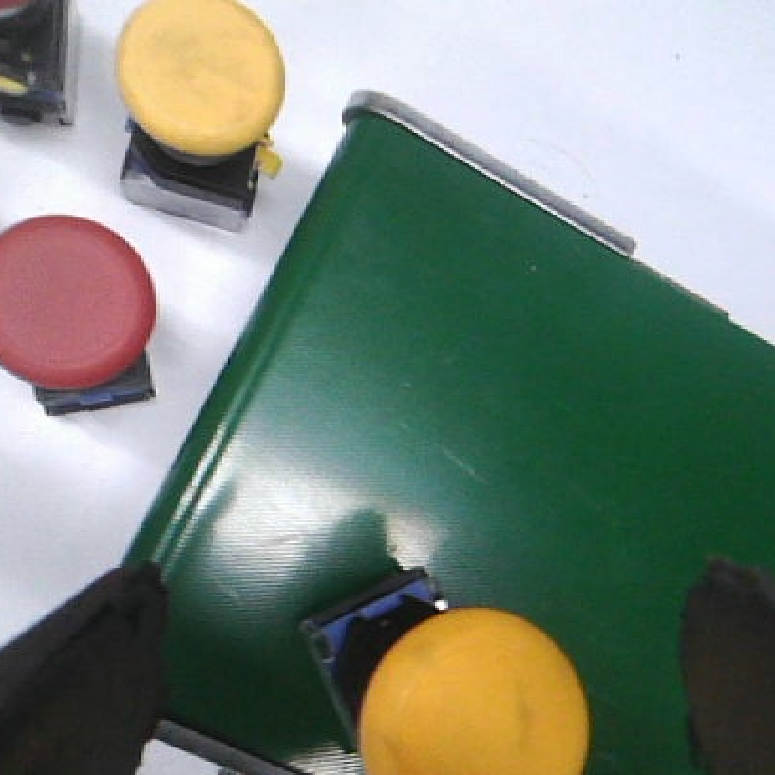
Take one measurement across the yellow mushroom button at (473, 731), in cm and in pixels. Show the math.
Real span ≈ 4.1 cm
Endpoints: (359, 731), (587, 731)
Span in the image = 587 - 359 = 228 px
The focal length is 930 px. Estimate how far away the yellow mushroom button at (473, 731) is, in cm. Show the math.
Depth = focal length · real span / span in the image = 930 · 4.1 / 228 = 16.7 cm
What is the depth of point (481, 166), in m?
0.234
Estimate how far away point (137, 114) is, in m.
0.212
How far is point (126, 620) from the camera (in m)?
0.109
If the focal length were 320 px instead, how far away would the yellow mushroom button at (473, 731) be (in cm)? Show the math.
Depth = focal length · real span / span in the image = 320 · 4.1 / 228 = 5.8 cm
